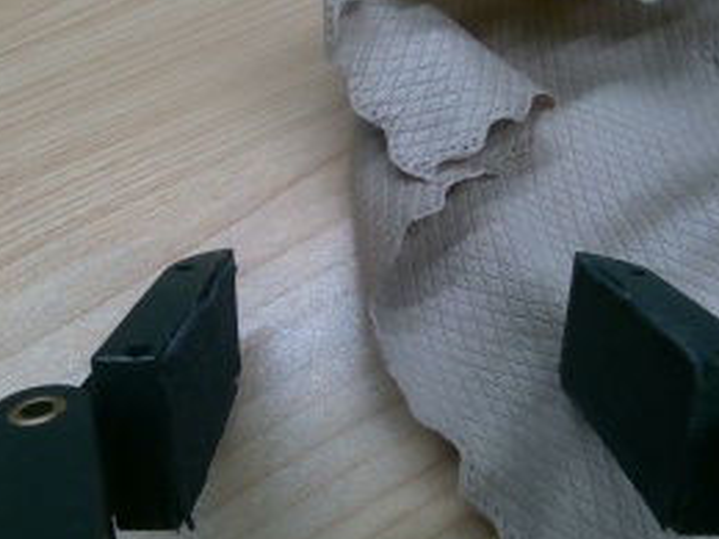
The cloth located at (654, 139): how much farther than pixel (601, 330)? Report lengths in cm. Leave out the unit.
5.1

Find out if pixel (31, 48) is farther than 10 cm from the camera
yes

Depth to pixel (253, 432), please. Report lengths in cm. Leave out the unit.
10.1

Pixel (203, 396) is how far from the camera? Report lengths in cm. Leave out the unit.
7.6

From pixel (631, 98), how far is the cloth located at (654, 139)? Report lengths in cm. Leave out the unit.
1.2

